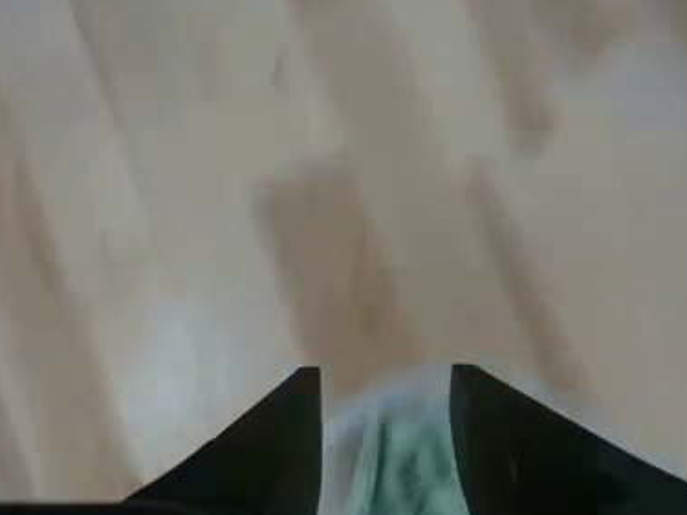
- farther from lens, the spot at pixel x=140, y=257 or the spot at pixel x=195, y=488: The spot at pixel x=140, y=257.
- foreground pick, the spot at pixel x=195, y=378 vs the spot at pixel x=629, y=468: The spot at pixel x=629, y=468.
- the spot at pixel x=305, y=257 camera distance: 25 centimetres.
